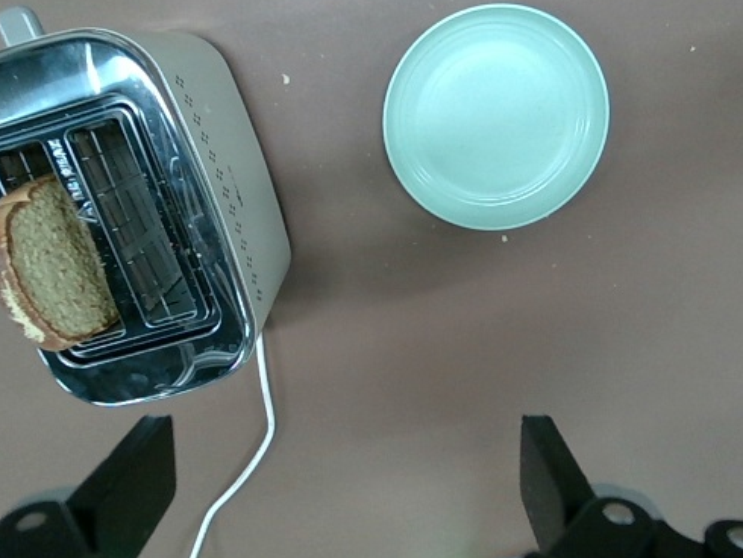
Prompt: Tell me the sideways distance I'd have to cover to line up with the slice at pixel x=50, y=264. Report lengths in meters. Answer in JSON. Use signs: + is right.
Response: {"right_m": -0.200}

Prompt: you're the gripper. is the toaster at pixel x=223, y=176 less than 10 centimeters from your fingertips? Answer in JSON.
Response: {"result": false}

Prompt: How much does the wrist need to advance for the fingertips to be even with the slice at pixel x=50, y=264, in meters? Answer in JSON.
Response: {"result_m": 0.201}

